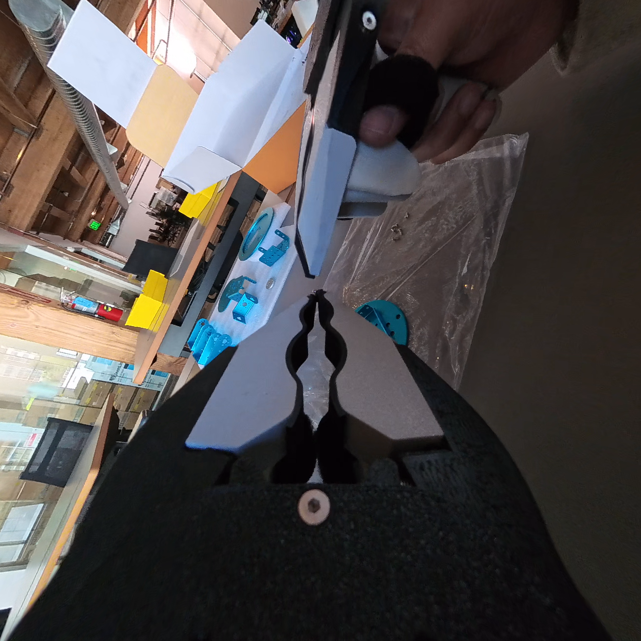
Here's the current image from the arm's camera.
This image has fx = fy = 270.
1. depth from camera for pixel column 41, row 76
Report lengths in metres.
approximately 4.39 metres
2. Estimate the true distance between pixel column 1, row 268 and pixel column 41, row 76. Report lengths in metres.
approximately 3.22 metres
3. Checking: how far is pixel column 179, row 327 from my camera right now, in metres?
approximately 1.24 metres
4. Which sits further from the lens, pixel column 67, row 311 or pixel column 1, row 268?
pixel column 1, row 268
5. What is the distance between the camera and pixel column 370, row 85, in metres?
approximately 0.12 metres
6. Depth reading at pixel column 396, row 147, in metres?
approximately 0.14 metres
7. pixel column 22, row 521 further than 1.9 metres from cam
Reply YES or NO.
YES
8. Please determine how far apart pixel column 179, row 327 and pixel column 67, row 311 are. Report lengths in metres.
approximately 1.47 metres
